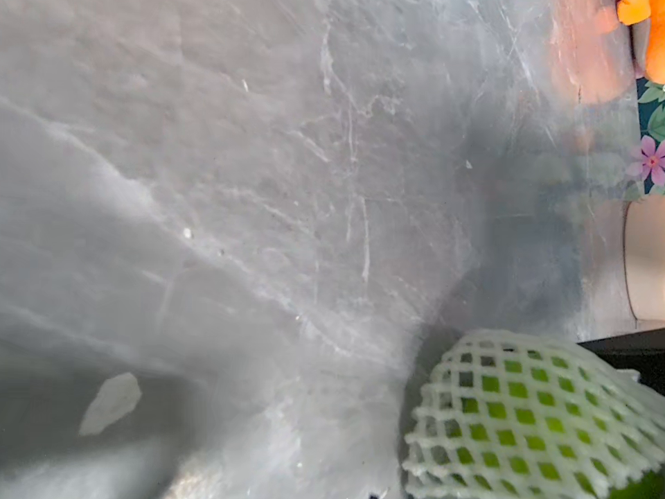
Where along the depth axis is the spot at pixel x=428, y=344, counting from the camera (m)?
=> Approximately 0.18 meters
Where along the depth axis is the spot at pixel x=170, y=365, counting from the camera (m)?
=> Approximately 0.11 meters
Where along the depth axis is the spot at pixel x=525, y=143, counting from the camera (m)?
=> Approximately 0.27 meters
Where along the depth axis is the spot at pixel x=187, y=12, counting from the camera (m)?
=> Approximately 0.12 meters
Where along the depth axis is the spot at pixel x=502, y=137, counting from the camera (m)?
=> Approximately 0.25 meters
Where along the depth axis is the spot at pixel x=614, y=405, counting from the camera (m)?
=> Approximately 0.15 meters
